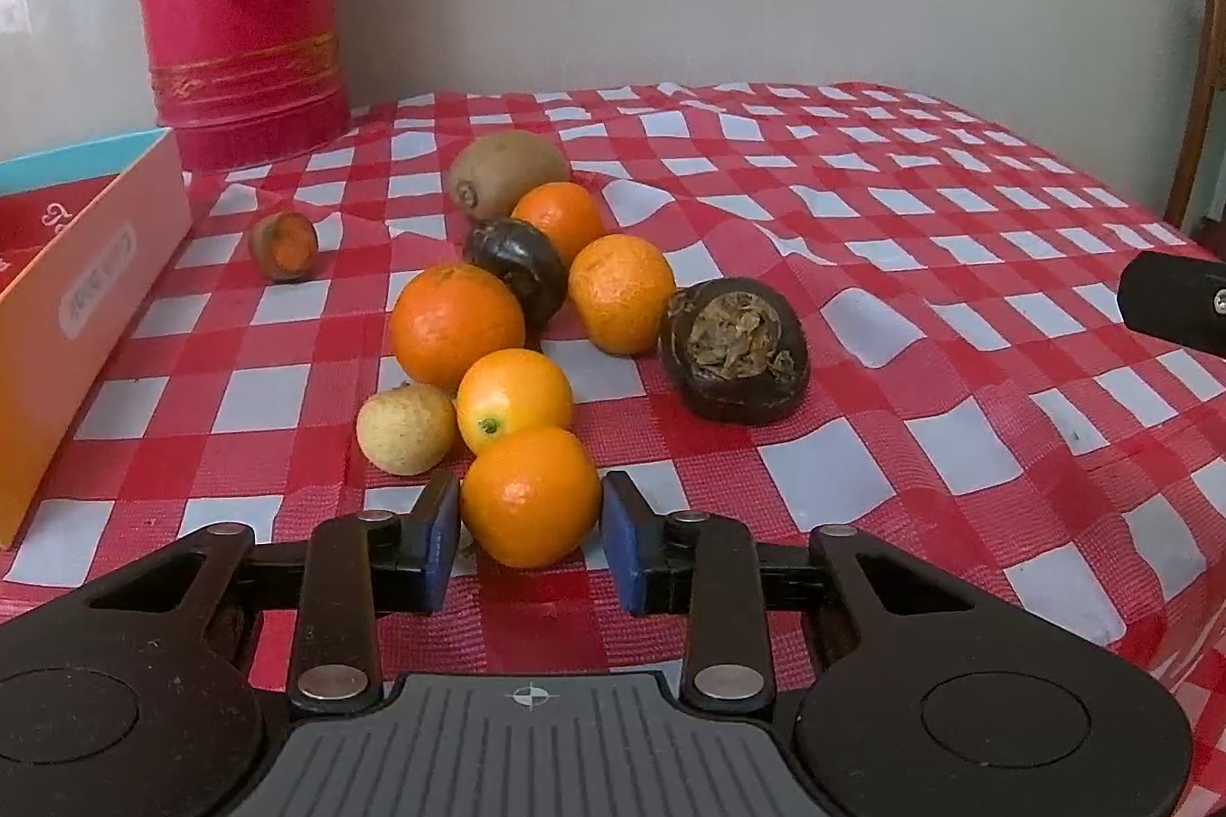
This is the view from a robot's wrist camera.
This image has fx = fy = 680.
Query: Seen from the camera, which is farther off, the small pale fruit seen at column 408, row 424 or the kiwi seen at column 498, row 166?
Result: The kiwi.
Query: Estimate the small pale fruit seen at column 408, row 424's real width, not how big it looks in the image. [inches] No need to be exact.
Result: I'd put it at 1 inch.
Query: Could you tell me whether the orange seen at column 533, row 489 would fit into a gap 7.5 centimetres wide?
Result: yes
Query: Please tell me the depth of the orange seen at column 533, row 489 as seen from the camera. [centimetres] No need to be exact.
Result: Somewhere near 14 centimetres.
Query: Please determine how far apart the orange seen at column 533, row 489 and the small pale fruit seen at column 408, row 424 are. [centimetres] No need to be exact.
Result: That's roughly 5 centimetres.
